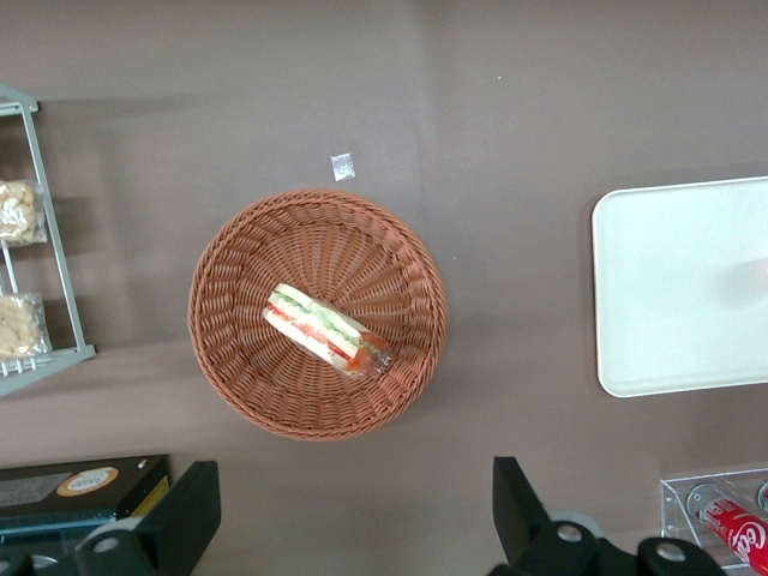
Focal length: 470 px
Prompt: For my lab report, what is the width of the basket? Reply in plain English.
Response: Approximately 11.6 inches.

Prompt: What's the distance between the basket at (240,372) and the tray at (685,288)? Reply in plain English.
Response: ~22.4 inches

